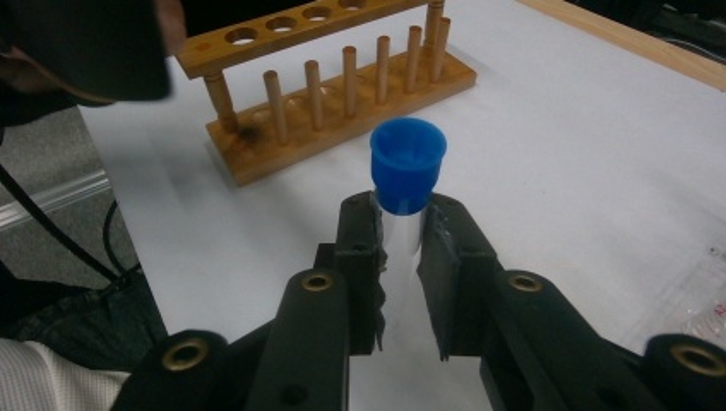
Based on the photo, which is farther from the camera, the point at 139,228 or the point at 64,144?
the point at 64,144

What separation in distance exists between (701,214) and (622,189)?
51 millimetres

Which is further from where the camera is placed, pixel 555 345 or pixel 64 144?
pixel 64 144

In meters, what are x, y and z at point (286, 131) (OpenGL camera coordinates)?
(-0.057, 0.056, -0.282)

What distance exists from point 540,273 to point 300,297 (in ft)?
0.688

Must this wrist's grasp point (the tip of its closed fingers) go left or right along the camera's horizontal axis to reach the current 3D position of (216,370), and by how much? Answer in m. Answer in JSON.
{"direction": "left", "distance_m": 0.030}

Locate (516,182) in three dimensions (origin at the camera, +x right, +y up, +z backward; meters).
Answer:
(0.117, 0.017, -0.282)

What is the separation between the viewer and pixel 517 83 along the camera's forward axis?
36.4cm

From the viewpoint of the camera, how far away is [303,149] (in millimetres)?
290

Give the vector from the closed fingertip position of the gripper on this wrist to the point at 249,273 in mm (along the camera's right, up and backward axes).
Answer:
(-80, -37, -123)

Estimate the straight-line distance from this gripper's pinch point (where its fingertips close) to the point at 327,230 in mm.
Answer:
147

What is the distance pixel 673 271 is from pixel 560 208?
0.246 ft

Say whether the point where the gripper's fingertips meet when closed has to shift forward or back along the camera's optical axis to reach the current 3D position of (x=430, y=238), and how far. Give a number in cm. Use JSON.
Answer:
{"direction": "back", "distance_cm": 2.3}

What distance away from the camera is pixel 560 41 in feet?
1.354

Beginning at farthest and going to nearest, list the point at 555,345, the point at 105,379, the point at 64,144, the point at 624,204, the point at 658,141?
the point at 64,144, the point at 658,141, the point at 624,204, the point at 105,379, the point at 555,345

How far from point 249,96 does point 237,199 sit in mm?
126

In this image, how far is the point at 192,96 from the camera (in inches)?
13.87

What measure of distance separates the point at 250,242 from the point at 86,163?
4.148 feet

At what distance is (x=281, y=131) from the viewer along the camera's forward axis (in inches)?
10.90

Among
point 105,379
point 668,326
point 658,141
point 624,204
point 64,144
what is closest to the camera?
point 668,326

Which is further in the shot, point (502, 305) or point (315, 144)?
point (315, 144)

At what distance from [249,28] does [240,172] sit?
101 millimetres

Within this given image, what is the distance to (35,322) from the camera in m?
0.269

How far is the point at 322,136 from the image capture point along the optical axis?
294 millimetres

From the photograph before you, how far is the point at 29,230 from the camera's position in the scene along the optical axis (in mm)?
1059

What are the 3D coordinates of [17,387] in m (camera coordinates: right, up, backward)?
(-0.194, -0.103, -0.210)

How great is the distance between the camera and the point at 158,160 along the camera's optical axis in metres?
0.300
